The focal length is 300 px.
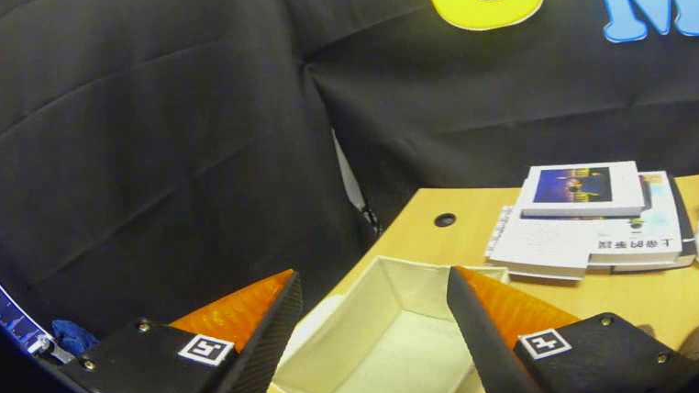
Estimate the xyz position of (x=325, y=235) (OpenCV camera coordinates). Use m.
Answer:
(-0.083, 0.154, 1.017)

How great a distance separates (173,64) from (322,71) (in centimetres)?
48.1

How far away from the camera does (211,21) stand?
0.648 m

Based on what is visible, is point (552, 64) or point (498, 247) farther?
point (552, 64)

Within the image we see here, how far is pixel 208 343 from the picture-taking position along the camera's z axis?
0.250 feet

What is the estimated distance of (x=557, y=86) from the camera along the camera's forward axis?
1.735 feet

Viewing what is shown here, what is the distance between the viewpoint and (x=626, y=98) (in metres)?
0.427

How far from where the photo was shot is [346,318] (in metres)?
0.366

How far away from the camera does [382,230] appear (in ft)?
3.876

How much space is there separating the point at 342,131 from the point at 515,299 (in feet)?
3.110

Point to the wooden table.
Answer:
(631, 302)

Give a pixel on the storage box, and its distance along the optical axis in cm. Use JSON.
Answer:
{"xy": [382, 356], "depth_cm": 40.4}

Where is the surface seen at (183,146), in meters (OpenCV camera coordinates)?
(-0.426, -0.129, 0.673)

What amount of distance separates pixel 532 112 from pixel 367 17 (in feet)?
1.769

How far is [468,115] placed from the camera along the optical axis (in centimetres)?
71.1

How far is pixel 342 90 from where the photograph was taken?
899 millimetres

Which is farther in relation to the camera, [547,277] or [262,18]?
[262,18]

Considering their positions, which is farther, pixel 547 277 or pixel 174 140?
pixel 174 140

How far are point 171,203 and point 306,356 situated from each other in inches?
21.99
